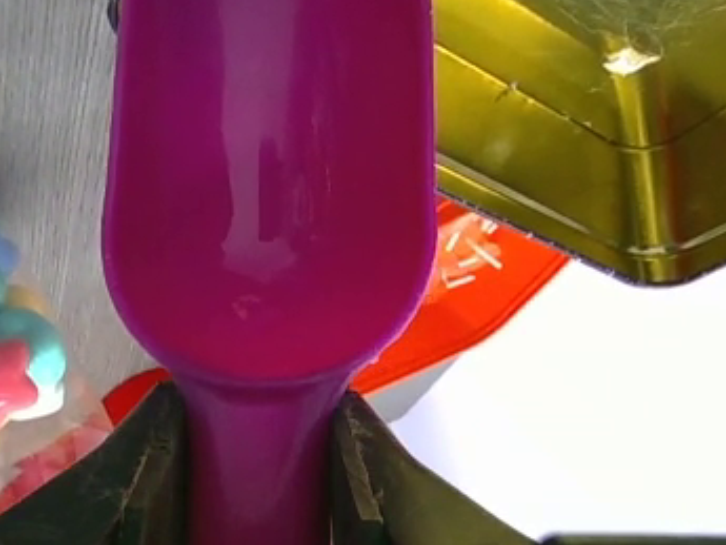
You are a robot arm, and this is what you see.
Distance of pixel <634, 211> from the lens? In m, please.
Answer:
0.242 meters
How far into the scene is pixel <718, 520>, counting from the camera? In m, please.
Answer:
0.680 meters
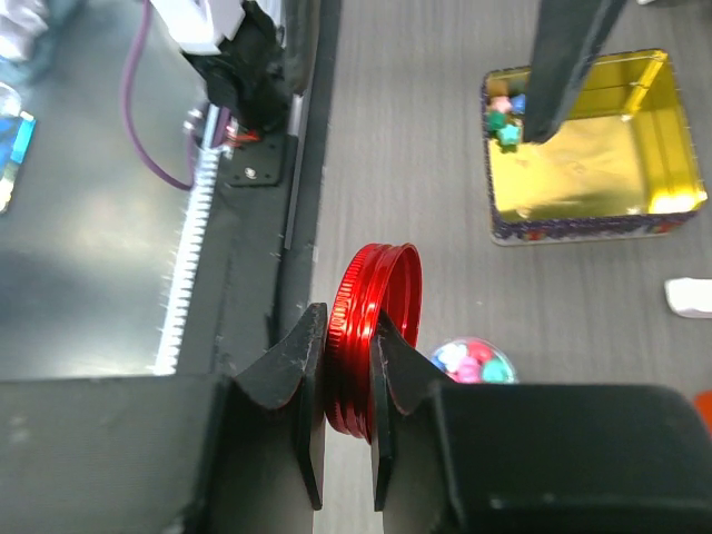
Distance of pixel <616, 328> from the lens? In m, please.
Answer:
0.390 meters
How far into the scene is pixel <505, 19>, counting from the camera? In m, please.
Answer:
0.520 meters
